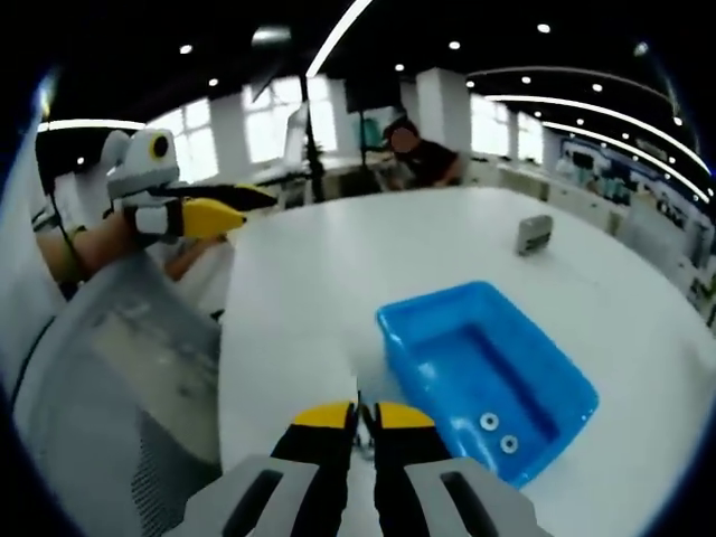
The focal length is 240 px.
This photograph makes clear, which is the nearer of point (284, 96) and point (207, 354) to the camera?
point (207, 354)

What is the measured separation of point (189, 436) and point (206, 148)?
4433 mm

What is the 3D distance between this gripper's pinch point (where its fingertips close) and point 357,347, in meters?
0.108

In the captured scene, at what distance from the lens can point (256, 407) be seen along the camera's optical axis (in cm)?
17.5

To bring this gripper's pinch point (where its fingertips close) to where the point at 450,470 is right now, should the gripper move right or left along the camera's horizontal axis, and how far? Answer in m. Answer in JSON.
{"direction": "right", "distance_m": 0.021}

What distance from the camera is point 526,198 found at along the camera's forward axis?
803 millimetres

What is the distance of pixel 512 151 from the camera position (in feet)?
14.208

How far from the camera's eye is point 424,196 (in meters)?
0.747

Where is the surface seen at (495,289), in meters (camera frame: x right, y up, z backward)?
(0.130, -0.002, -0.204)

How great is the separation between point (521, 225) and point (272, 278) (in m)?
0.444

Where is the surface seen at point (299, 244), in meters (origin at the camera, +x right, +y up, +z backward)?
(-0.122, 0.085, -0.456)

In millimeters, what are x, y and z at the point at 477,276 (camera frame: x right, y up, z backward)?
(174, 15, -324)

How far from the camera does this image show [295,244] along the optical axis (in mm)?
458

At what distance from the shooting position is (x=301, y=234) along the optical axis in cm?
50.5

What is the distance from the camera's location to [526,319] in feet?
0.551

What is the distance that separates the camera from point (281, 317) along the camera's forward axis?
276mm

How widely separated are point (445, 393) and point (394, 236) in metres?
0.340

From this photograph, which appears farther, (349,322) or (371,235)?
(371,235)

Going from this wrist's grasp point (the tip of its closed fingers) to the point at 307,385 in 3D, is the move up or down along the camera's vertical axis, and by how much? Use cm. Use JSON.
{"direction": "down", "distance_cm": 2.6}

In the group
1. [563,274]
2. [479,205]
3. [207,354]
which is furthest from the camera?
[479,205]

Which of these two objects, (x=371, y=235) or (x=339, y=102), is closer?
(x=371, y=235)

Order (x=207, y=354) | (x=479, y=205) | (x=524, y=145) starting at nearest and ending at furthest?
1. (x=207, y=354)
2. (x=479, y=205)
3. (x=524, y=145)

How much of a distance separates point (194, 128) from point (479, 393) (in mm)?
4693

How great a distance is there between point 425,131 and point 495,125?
2260mm

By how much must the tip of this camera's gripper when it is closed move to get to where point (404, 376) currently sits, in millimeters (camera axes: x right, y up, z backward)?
(29, -7, -45)

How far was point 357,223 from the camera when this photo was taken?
1.754ft

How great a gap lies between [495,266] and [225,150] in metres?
4.325
